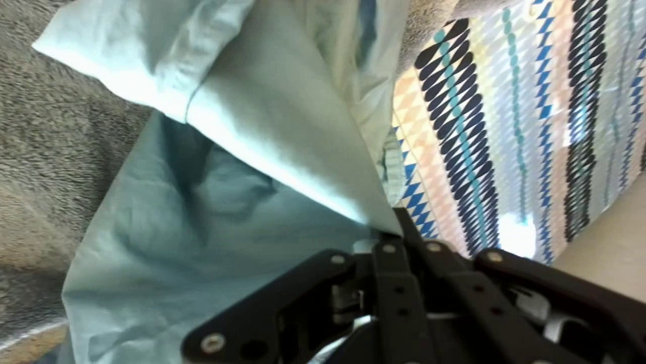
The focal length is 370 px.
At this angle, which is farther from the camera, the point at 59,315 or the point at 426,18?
the point at 426,18

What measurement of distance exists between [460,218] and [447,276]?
2.218 ft

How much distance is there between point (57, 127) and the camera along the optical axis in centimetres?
22.1

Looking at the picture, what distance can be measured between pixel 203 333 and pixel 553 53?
73.4 centimetres

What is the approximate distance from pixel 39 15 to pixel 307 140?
0.163 meters

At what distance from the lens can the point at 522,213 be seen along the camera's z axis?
883mm

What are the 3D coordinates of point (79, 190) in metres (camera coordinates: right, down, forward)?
(-0.158, 0.004, 0.239)

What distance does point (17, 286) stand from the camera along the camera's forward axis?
23.2 cm

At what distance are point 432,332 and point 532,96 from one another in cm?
70.0

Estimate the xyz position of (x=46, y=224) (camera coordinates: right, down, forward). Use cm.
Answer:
(-17.6, 2.5, 23.3)

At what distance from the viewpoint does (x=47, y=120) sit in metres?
0.217

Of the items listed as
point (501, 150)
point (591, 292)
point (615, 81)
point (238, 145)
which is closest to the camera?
point (591, 292)

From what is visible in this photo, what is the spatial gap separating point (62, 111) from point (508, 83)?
0.607 m

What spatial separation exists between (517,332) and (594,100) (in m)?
0.919

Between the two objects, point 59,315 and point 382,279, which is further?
point 59,315

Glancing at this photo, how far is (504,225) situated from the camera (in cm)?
86.2

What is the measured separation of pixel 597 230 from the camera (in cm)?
119.2

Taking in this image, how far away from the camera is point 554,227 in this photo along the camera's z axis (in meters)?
1.049

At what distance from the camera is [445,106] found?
54.5 centimetres

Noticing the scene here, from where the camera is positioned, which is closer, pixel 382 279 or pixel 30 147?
pixel 382 279

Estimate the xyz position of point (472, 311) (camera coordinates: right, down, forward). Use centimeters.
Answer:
(3.5, 3.0, 8.9)

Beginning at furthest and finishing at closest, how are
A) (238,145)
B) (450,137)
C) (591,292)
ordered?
(450,137), (238,145), (591,292)

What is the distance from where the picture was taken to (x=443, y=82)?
51.6 cm
